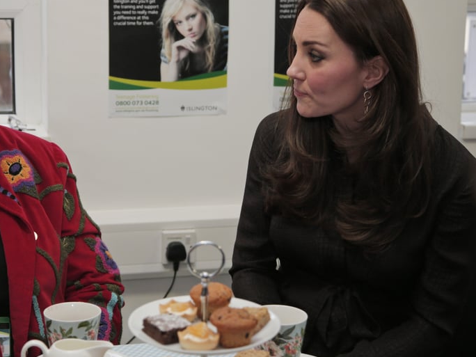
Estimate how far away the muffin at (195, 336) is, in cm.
96.8
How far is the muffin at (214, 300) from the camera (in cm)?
103.3
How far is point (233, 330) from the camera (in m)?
0.982
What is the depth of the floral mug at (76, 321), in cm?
132.9
